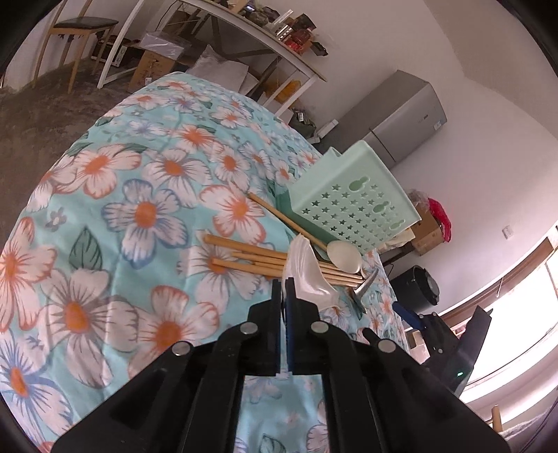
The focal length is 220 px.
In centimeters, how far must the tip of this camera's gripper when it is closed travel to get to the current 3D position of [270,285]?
6.2

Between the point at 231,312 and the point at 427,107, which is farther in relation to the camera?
the point at 427,107

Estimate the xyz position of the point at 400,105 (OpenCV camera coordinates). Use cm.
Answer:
(118.7, -127.3, 157.1)

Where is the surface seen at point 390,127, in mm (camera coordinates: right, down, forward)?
(1110, -1079, 1741)

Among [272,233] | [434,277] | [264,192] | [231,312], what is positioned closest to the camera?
[231,312]

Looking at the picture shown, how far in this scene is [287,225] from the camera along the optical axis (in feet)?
0.877

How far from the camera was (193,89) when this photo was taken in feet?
1.011

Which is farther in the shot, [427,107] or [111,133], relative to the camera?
[427,107]

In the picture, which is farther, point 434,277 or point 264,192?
point 434,277

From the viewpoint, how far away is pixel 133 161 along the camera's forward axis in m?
0.139

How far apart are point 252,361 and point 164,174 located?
0.524 feet

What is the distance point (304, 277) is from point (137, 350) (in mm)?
116

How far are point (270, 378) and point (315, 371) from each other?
9.2cm

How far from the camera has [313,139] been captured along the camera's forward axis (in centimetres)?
222.9

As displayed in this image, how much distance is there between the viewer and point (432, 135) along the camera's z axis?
1.765 meters

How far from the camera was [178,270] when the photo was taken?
136 mm

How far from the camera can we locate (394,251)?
1810 millimetres

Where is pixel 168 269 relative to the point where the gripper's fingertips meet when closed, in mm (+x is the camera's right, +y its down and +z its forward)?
(-75, -11, 1)

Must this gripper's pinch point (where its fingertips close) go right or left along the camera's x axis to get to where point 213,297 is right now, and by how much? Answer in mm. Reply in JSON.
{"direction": "left", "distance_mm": 47}

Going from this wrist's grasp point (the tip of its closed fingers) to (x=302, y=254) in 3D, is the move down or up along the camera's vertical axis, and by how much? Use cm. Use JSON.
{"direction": "up", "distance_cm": 2.2}

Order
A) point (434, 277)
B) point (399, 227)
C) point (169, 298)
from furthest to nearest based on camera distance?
point (434, 277), point (399, 227), point (169, 298)

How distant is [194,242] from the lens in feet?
0.514

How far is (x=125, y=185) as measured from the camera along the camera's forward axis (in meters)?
0.129

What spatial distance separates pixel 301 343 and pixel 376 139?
226.4cm

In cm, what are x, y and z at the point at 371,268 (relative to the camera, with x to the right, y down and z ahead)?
(18.4, 6.8, 39.7)

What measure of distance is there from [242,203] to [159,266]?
11.0cm

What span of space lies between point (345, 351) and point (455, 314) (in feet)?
8.855
